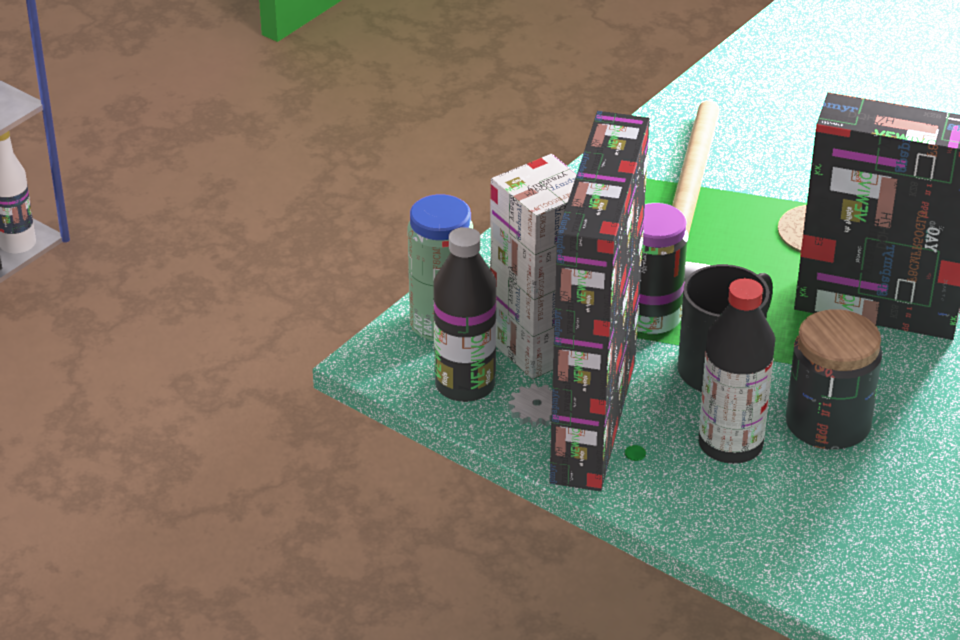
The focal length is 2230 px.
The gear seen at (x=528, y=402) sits 7.2 ft from the camera.
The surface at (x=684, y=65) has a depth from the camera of 13.6 ft.
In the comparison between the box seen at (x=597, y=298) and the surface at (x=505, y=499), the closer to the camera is the box seen at (x=597, y=298).
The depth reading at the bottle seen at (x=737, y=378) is 6.8 ft.
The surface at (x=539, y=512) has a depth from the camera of 10.6 ft.
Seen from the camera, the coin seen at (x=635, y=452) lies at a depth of 7.0 ft.
